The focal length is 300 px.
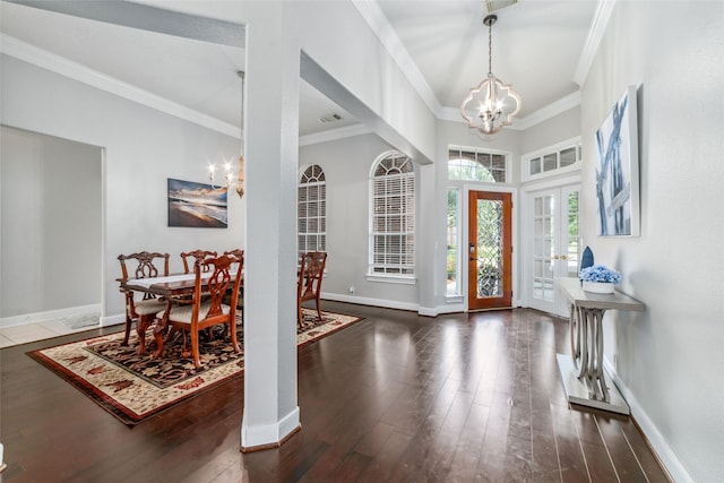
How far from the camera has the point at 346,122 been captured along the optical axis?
5.54 metres

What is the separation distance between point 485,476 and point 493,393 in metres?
0.95

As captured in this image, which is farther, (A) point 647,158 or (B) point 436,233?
(B) point 436,233

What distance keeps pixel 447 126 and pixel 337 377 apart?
13.8 ft

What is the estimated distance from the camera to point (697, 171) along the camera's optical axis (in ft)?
4.64

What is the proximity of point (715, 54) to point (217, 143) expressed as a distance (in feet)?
19.7

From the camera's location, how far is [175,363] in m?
2.83

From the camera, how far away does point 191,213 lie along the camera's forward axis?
16.6 feet

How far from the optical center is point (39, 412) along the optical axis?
81.0 inches

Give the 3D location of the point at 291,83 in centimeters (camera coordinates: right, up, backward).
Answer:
(-43, 97, -184)

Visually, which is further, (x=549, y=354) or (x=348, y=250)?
(x=348, y=250)

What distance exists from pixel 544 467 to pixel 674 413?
0.74 meters

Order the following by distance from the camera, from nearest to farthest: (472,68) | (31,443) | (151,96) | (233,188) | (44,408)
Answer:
(31,443)
(44,408)
(472,68)
(151,96)
(233,188)

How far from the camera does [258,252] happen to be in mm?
1741

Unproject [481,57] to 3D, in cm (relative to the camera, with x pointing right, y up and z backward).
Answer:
(141, 217, -354)

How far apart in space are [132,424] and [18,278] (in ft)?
12.9

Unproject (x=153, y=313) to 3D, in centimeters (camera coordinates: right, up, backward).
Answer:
(-210, -73, -301)

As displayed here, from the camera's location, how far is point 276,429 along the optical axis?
1757 millimetres

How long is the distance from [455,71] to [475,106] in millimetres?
1230

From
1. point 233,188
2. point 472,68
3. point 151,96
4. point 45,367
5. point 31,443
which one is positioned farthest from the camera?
point 233,188

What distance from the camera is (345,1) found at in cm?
246

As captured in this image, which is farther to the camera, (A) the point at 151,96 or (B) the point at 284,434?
(A) the point at 151,96

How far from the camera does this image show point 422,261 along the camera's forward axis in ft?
15.9
